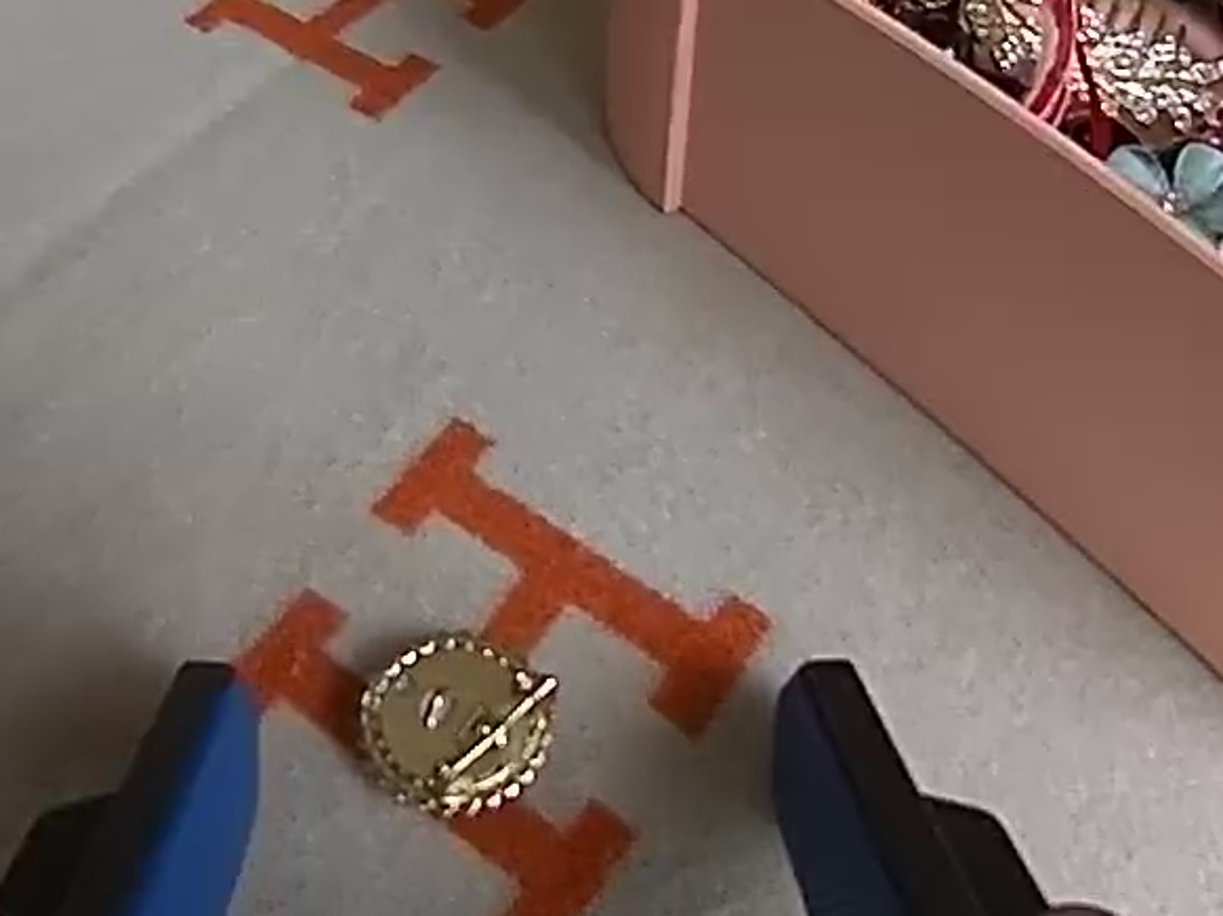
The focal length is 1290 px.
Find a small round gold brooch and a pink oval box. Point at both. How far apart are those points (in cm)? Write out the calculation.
Small round gold brooch: at (454, 730), depth ≈ 12.4 cm
Pink oval box: at (1034, 381), depth ≈ 13.3 cm
Difference across the image ≈ 7.2 cm
Depth difference = 13.3 − 12.4 = 0.9 cm
Total distance = √(difference across the image² + depth difference²) = √(7.2² + 0.9²) = 7.3 cm
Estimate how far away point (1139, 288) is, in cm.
11.4
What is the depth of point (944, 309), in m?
0.141
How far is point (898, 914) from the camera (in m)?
0.080
